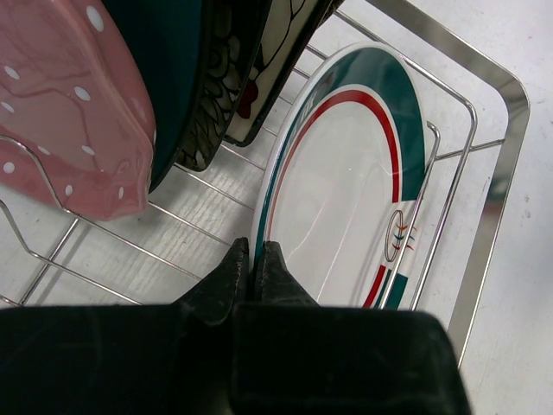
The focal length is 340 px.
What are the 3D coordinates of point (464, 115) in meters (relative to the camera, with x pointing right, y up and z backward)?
(0.196, 0.096, -0.338)

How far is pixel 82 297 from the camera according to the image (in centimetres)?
22.8

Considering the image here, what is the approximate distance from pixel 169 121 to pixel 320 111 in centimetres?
7.5

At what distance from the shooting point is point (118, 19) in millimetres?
127

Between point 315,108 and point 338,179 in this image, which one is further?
point 338,179

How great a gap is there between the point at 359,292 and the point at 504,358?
17.6 cm

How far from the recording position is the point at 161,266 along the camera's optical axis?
24.4 centimetres

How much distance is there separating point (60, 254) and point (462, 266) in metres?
0.33

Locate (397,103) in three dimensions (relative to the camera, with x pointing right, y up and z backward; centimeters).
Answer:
(8.1, 6.8, -21.4)

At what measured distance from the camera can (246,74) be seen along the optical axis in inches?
5.84

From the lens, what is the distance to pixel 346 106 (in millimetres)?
189

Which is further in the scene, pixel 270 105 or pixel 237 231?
pixel 237 231

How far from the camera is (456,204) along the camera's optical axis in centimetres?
31.7

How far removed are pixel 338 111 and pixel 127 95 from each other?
114mm

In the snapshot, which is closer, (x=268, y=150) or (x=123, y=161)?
(x=123, y=161)

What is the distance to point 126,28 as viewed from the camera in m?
0.13

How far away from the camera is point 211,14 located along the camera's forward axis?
121mm
